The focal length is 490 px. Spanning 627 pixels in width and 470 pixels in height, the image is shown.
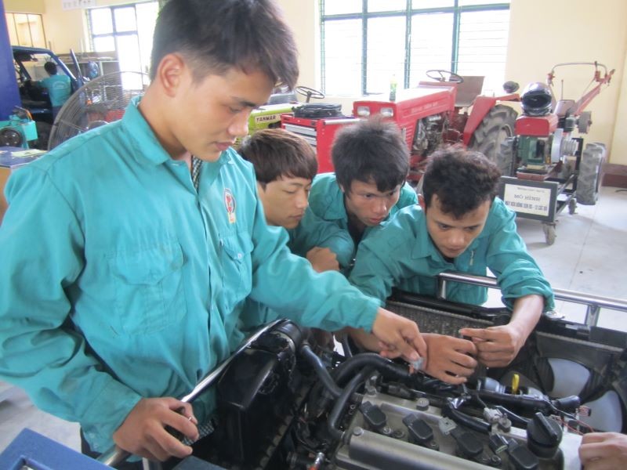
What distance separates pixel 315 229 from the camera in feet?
5.80

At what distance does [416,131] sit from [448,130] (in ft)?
1.77

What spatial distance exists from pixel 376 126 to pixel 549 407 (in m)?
1.18

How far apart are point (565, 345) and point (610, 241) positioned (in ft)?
11.0

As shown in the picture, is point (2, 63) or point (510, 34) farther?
point (510, 34)

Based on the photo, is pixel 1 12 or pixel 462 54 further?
pixel 462 54

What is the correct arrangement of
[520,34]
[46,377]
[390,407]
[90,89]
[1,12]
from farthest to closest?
1. [520,34]
2. [1,12]
3. [90,89]
4. [390,407]
5. [46,377]

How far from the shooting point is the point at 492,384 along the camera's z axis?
116 cm

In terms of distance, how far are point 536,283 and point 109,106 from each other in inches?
99.1

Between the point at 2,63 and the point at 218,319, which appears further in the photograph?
the point at 2,63

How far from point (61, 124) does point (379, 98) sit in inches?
112

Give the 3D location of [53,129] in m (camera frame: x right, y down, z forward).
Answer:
(-1.48, -0.60, 2.79)

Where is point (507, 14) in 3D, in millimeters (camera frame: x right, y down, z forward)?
(2666, -3032, 6719)

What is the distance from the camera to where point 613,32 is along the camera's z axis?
5703 mm

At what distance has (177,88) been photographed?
86 cm

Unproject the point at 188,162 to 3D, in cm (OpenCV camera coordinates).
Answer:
(-26, -15, 101)

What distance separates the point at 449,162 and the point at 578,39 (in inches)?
221

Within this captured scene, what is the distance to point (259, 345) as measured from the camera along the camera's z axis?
110cm

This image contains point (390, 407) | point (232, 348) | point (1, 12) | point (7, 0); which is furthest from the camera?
point (7, 0)

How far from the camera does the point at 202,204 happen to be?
3.25ft

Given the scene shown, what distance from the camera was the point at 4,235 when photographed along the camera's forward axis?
0.76m

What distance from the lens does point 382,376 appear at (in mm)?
1094

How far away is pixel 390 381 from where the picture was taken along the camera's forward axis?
110cm
